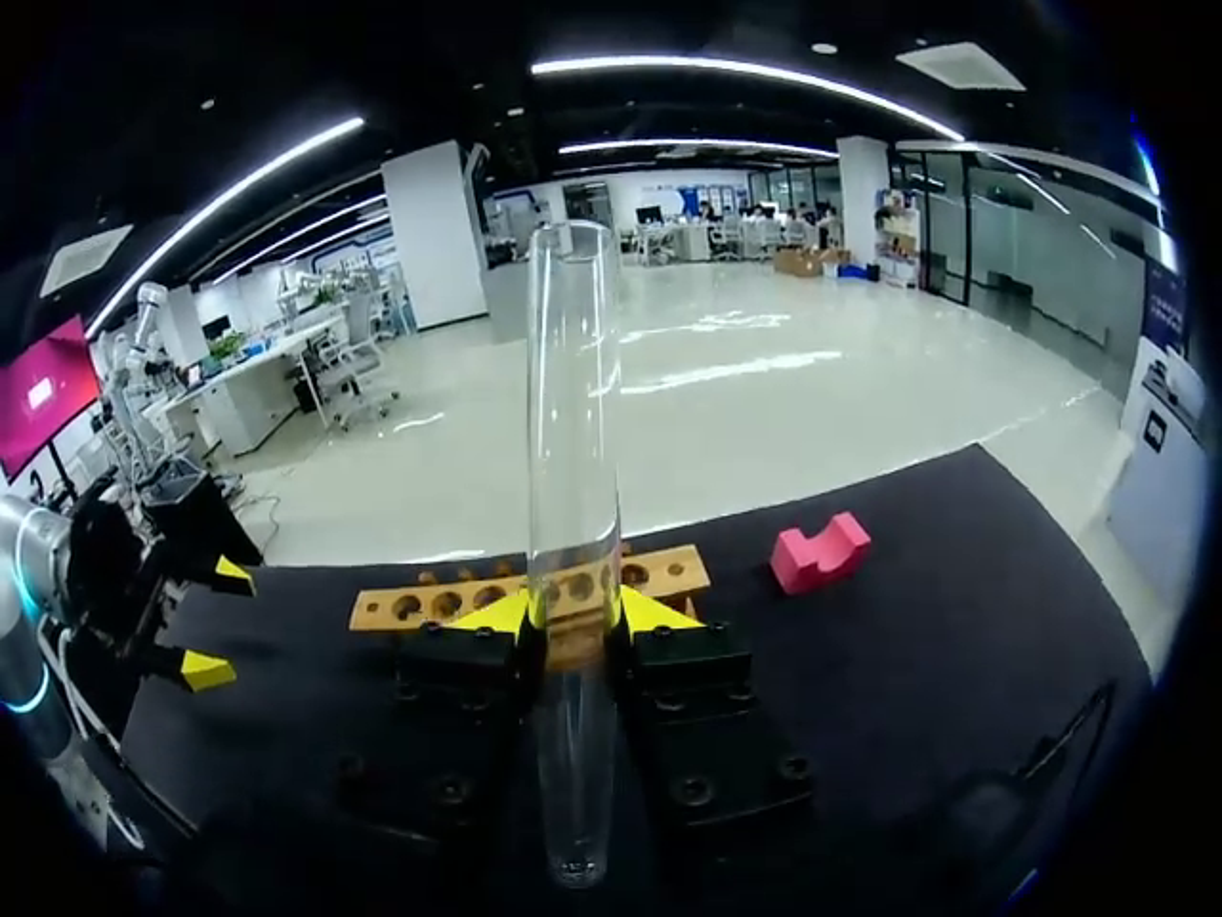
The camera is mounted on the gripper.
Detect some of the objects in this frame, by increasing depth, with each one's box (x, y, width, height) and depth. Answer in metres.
- pink block: [771, 512, 100, 82]; 0.274 m
- white office chair: [317, 292, 82, 138]; 2.627 m
- cardboard box: [773, 248, 48, 29]; 4.830 m
- white office chair: [783, 220, 25, 26]; 5.294 m
- white office chair: [756, 220, 27, 40]; 5.473 m
- white desk: [672, 222, 40, 40]; 5.765 m
- white office chair: [710, 220, 33, 42]; 5.770 m
- white office chair: [640, 224, 36, 42]; 5.811 m

